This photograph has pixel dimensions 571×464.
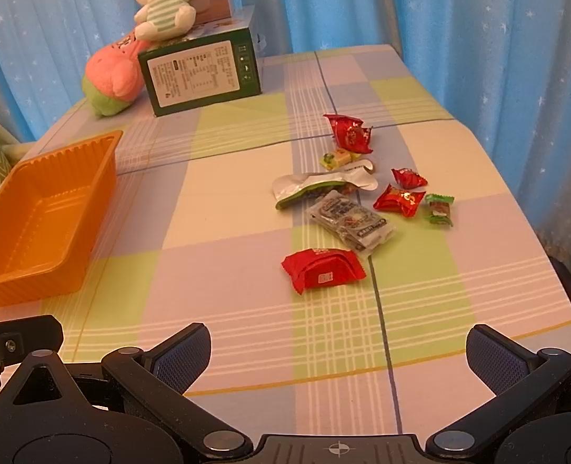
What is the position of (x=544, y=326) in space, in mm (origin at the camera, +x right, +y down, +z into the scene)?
(210, 79, 267)

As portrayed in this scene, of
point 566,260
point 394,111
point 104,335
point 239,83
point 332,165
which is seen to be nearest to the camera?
point 104,335

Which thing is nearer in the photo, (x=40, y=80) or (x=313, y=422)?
(x=313, y=422)

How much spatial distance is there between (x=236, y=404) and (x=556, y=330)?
265mm

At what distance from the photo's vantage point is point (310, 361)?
0.297 metres

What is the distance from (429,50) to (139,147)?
27.85 inches

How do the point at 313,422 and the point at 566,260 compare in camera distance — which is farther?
the point at 566,260

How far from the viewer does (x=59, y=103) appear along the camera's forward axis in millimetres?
1265

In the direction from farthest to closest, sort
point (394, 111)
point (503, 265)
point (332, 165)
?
point (394, 111)
point (332, 165)
point (503, 265)

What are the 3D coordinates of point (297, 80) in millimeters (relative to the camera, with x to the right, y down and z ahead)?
(17, -282, 700)

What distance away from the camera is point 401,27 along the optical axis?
81.0 centimetres

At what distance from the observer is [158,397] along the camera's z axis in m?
0.071

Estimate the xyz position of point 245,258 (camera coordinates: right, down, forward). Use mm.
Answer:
(-40, 26, 392)

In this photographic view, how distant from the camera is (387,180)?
44.2 centimetres

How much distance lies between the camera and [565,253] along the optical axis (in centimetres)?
110.3

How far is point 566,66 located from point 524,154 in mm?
301

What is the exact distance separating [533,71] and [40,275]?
106.3 centimetres

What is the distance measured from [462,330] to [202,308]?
0.228m

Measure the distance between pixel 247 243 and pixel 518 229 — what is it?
0.279m

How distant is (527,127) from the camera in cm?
90.5

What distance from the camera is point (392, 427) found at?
0.244m

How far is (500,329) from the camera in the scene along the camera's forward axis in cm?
27.8

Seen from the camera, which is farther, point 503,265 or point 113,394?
point 503,265
